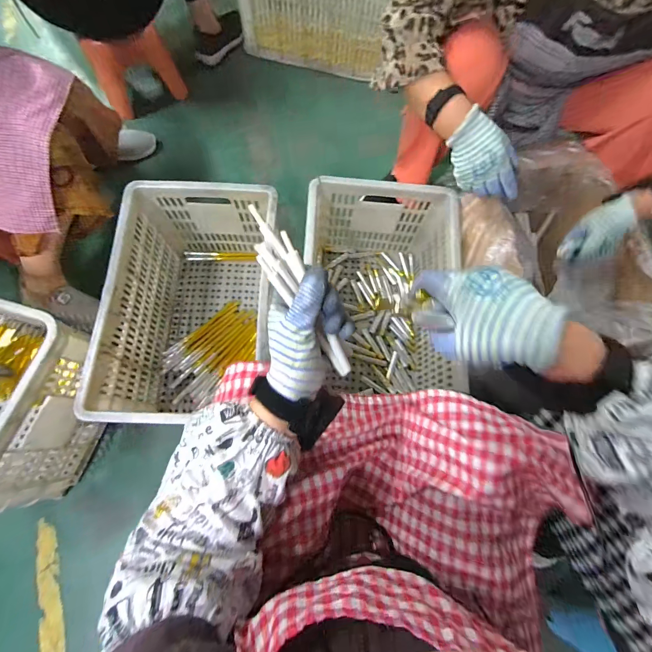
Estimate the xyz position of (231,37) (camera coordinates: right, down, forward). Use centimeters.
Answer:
(-31.7, -96.2, 112.4)

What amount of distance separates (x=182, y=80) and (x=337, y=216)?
77.3 cm

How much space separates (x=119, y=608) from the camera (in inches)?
10.44

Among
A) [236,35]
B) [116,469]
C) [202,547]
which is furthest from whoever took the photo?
[236,35]

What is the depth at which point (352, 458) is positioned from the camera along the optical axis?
0.415m

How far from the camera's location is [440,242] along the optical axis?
745 mm

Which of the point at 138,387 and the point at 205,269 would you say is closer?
the point at 138,387

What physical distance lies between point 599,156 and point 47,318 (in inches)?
43.21

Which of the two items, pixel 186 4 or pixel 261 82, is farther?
pixel 261 82

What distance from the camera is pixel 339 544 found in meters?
0.507

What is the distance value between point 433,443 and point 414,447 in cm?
3.7

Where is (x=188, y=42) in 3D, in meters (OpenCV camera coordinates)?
(-0.433, -0.892, 1.060)

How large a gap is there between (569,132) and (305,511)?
897mm

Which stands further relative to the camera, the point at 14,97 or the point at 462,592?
the point at 14,97

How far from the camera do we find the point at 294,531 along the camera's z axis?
1.196 feet

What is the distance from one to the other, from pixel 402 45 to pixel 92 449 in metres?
1.005

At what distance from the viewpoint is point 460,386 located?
0.591m

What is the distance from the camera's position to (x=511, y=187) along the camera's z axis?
0.547 metres

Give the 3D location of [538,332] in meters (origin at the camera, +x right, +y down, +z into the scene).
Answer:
(0.174, 0.005, 0.276)

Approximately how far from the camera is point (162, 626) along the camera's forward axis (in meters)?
0.247

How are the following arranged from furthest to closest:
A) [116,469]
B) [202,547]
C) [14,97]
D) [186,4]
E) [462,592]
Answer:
[186,4] → [116,469] → [14,97] → [462,592] → [202,547]

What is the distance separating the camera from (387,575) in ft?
1.039

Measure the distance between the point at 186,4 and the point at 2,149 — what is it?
813 millimetres
